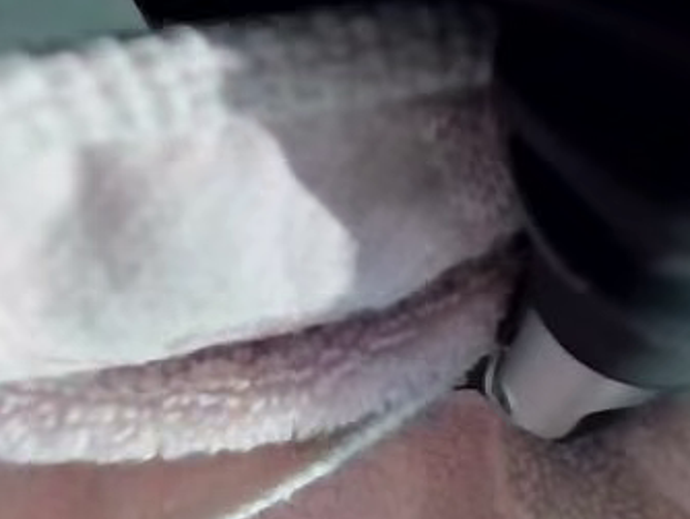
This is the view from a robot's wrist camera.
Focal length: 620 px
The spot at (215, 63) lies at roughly 6 centimeters from the camera.
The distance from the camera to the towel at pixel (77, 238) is 7 centimeters.
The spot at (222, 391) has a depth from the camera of 8 centimeters.
